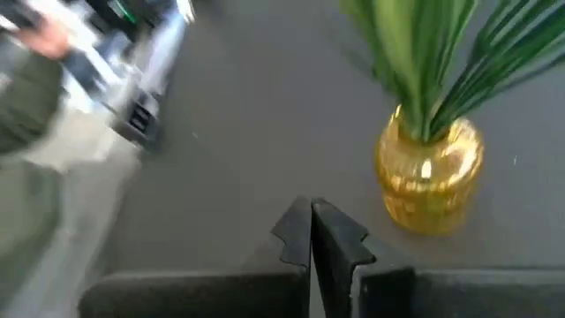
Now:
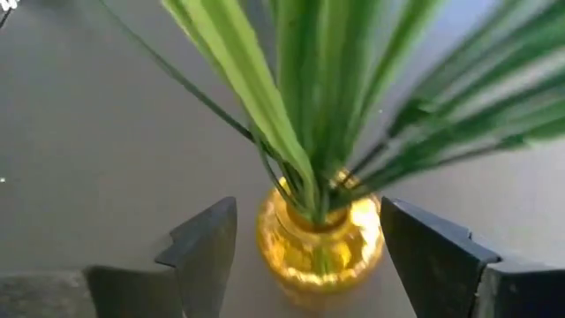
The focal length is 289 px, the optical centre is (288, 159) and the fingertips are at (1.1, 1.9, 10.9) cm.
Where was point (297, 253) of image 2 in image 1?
[404, 165]
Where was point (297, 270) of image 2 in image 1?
[403, 179]
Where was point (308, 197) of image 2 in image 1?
[416, 114]
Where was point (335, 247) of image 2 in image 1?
[437, 159]
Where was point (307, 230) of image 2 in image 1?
[413, 146]
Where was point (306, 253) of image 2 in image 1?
[411, 164]
